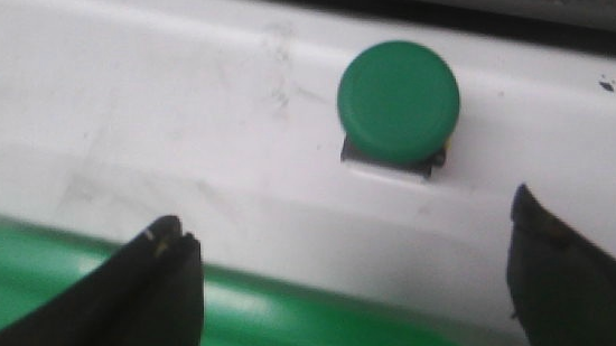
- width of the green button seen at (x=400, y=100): 1.5 inches
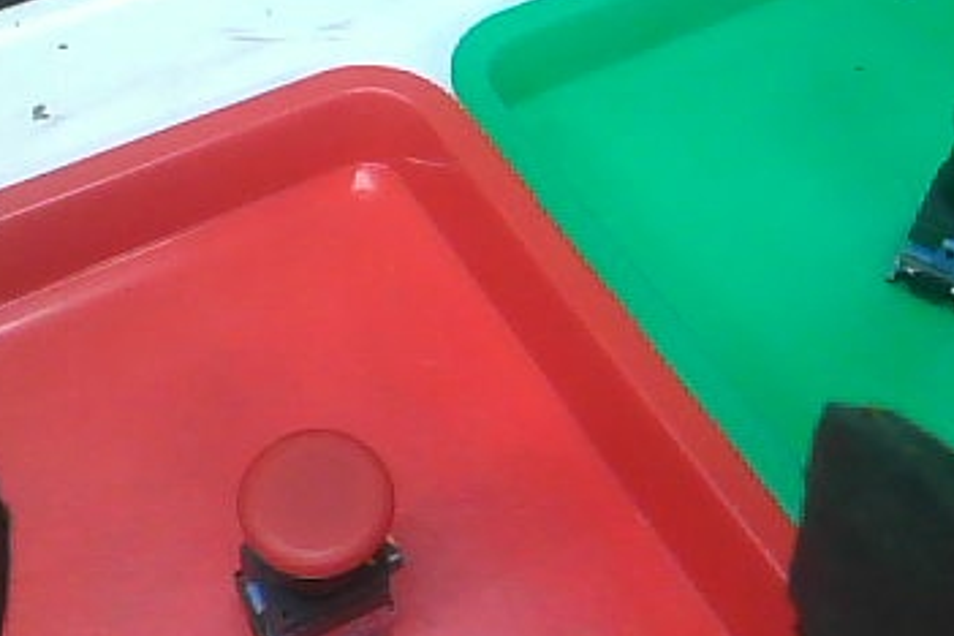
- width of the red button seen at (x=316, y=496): 1.5 inches
